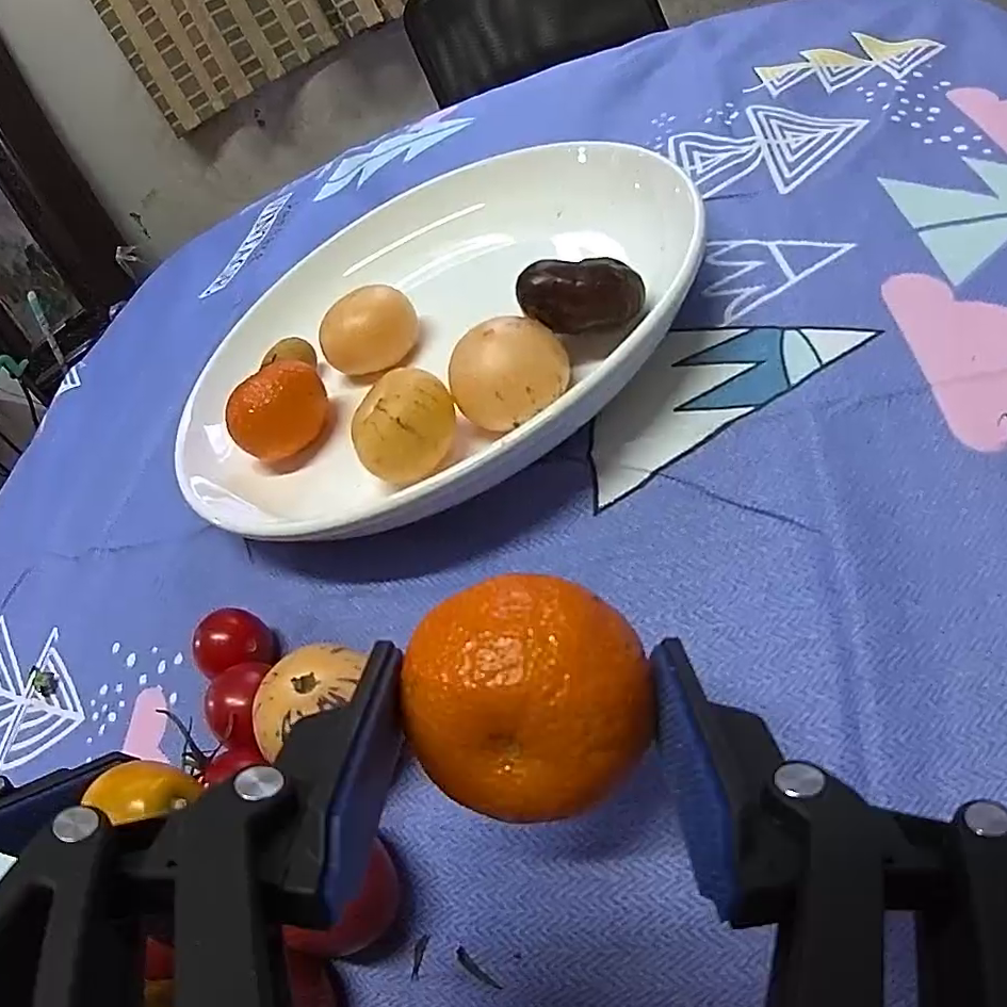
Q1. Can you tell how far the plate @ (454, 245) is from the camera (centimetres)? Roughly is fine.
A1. It's about 34 centimetres away.

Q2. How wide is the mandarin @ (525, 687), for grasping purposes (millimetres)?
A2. It measures about 43 millimetres.

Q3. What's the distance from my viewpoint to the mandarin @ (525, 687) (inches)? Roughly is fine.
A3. The camera is 4 inches from the mandarin @ (525, 687).

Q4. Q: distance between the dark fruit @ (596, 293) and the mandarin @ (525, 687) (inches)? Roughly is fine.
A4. Roughly 6 inches in a straight line.

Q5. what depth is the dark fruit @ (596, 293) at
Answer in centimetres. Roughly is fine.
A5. It's 21 centimetres away.

